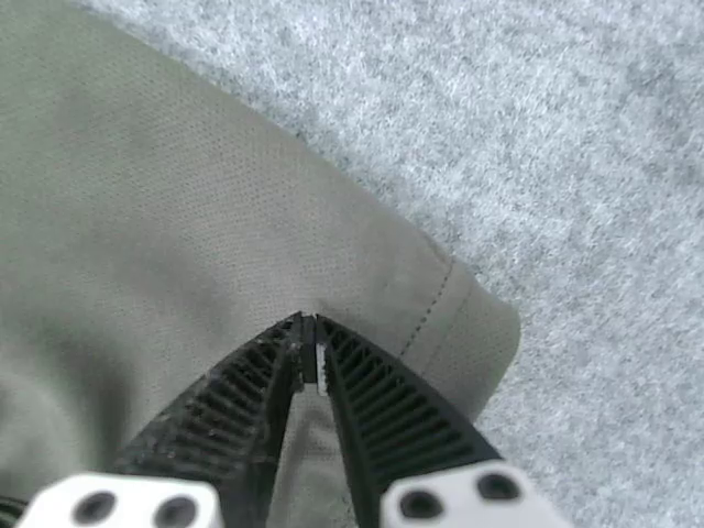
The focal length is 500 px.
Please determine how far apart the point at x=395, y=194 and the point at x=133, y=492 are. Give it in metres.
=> approx. 0.102m
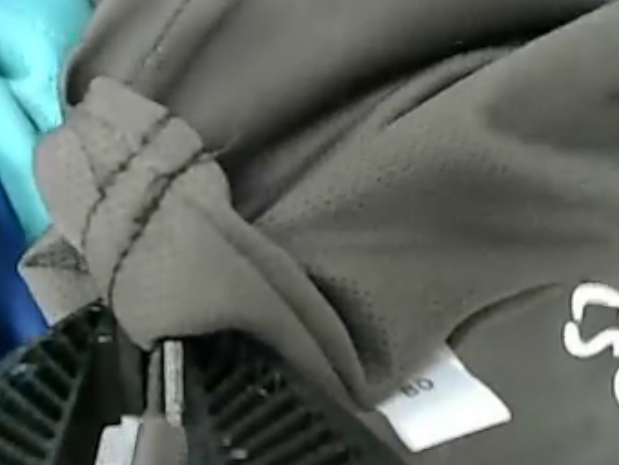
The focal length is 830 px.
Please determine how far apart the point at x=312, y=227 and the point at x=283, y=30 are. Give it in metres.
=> approx. 0.032m
